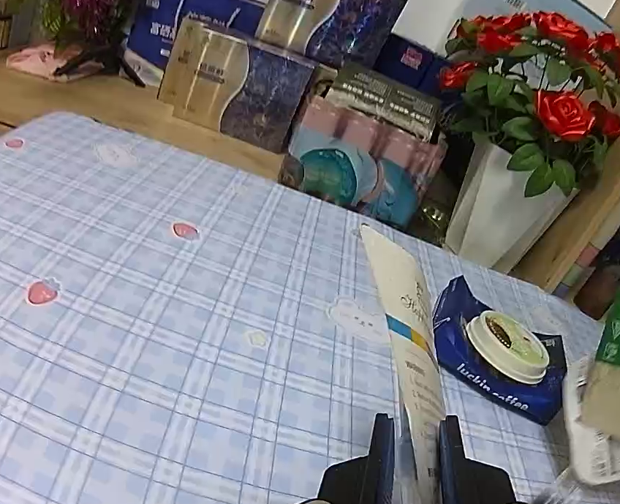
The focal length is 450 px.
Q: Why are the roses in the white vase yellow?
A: The roses in the white vase are red, not yellow.
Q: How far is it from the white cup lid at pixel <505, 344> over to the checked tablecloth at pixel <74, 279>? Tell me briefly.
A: About 37.0 cm.
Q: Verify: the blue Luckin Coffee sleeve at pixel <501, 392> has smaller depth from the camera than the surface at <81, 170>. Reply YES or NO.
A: YES
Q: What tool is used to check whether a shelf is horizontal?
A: A spirit level.
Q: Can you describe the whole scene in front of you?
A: A table is covered with a pale blue and white checked cloth that has small strawberry and cloud prints. My black gripper fingers are at the bottom, around a long cream packet, with a blue luckin coffee item and a round white lid to its right. Along the back are several boxes and a white vase of red flowers with green leaves.
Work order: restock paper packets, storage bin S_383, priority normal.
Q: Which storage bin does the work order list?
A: The work order lists storage bin S_383.
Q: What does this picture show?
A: It shows a black gripper at a long, slim printed packet on a table with a blue and white checked cloth, with boxes and red flowers behind it.
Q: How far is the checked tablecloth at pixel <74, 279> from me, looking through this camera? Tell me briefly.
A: The camera is 32.2 cm from the checked tablecloth at pixel <74, 279>.
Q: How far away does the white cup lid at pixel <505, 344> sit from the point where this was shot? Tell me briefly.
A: Around 36.6 cm.
